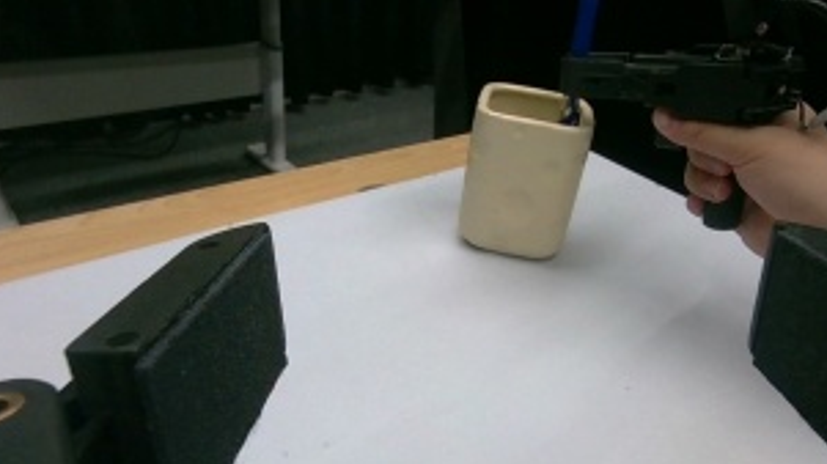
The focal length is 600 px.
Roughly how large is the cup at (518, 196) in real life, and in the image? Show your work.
Physical size ≈ 12.6 cm
Edge pixels: (507, 254), (540, 90)
Size in pixels = √((540 - 507)² + (254 - 90)²) = 167 px
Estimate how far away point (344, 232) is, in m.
0.451
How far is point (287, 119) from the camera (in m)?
2.265
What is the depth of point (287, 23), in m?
2.137
